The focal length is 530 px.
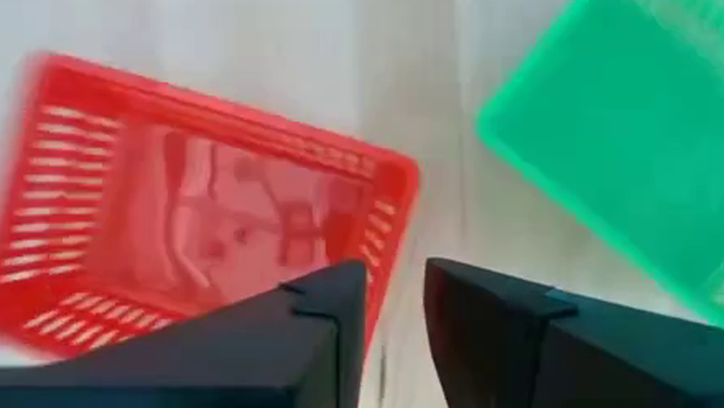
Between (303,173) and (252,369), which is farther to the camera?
(303,173)

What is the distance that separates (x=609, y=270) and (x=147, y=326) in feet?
0.760

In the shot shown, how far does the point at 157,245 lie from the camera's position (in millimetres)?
264

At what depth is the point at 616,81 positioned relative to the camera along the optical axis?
0.866 feet

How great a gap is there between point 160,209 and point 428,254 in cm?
13.6

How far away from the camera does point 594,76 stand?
26.4cm

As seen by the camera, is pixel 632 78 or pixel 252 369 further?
pixel 632 78

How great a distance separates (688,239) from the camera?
265mm

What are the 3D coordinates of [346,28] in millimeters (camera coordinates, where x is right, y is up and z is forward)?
(-8, 87, 264)

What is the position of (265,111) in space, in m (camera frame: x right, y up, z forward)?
(-0.048, 0.046, 0.264)

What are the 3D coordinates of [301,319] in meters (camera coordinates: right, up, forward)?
(-0.007, -0.014, 0.063)

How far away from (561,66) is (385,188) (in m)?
0.105

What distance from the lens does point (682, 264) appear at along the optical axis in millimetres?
265

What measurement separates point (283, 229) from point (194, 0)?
0.405ft

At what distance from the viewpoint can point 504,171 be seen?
26.6 centimetres

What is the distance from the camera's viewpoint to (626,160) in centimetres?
26.5

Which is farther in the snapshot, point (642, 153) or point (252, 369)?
point (642, 153)

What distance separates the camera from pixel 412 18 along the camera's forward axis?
0.264m

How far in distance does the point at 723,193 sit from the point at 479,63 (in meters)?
0.135

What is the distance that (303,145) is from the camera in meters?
0.261

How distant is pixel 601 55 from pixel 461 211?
103mm
